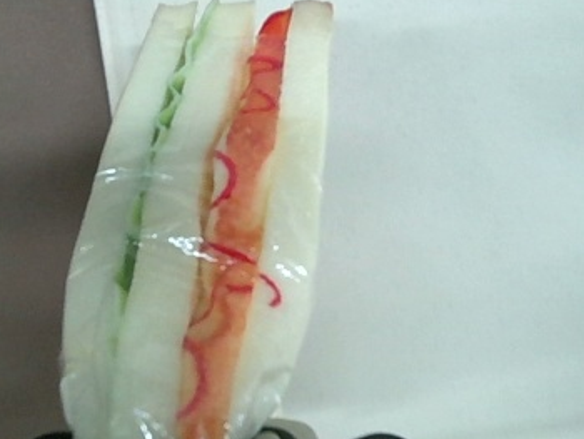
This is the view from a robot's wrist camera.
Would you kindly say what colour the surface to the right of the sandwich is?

The surface to the right of the sandwich is white.

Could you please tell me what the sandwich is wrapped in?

Clear plastic wrap

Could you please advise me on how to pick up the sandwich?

Please grip it gently and evenly so that the soft bread isn't squashed and the filling stays in place.

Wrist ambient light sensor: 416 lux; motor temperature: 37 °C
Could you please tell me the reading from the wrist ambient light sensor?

416 lux

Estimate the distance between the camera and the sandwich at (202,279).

Approximately 0.119m

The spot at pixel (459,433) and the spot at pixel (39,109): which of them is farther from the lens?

The spot at pixel (459,433)

